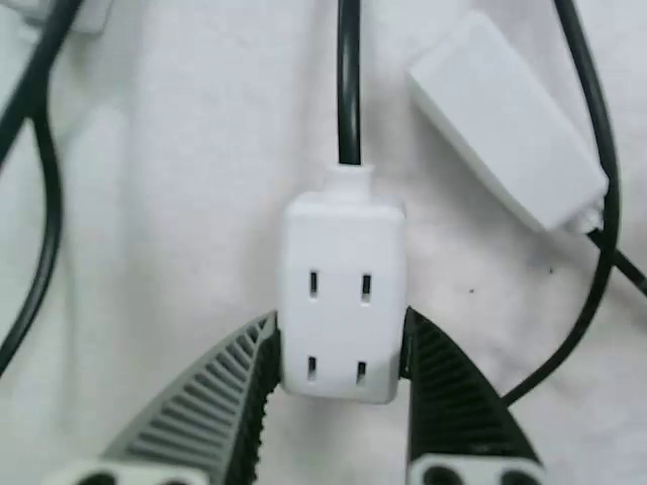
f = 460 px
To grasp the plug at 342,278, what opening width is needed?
2.9 centimeters.
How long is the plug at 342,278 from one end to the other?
5.4 centimeters.
